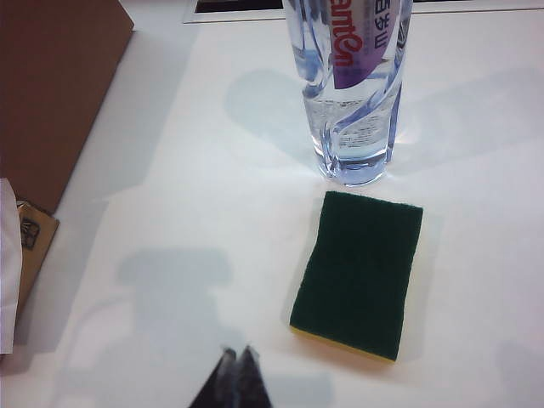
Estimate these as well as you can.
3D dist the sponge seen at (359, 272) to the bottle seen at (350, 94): 11.6 centimeters.
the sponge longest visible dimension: 9.9 centimeters.
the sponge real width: 6.6 centimeters.
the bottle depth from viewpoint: 20.9 centimeters.
